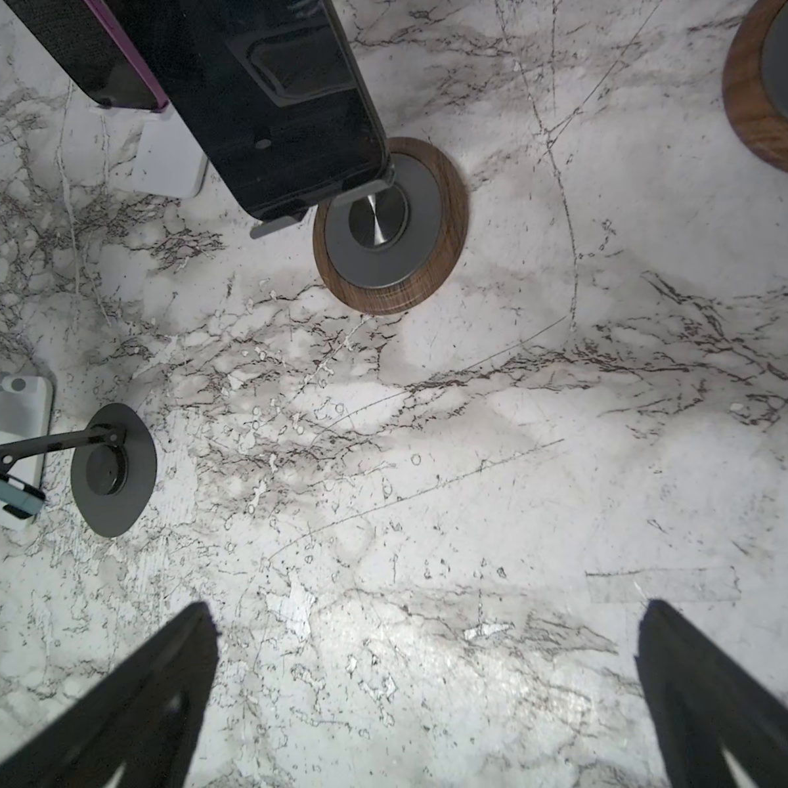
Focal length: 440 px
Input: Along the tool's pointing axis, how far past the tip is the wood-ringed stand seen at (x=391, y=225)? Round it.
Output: 0.18 m
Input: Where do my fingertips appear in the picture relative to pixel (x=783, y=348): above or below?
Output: Below
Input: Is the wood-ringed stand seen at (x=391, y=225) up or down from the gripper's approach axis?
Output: Up
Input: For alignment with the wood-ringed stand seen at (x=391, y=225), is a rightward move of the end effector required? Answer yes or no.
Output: No
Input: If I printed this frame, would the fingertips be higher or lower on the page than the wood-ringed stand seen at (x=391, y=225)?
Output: Lower
